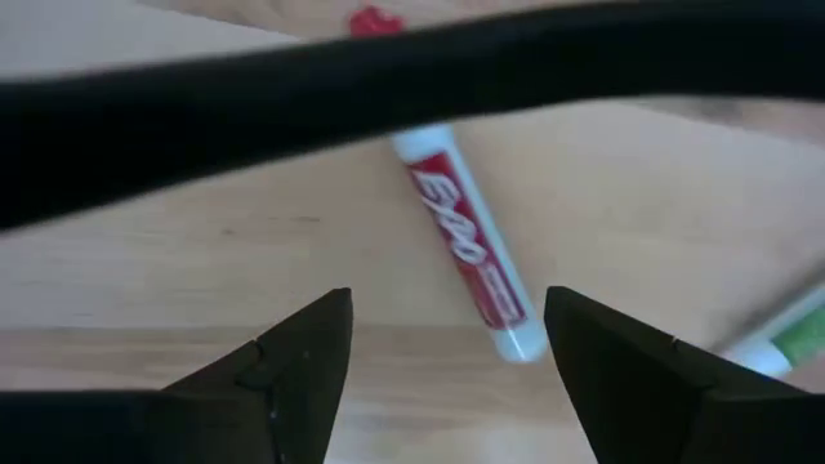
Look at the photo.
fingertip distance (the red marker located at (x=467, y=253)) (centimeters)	3
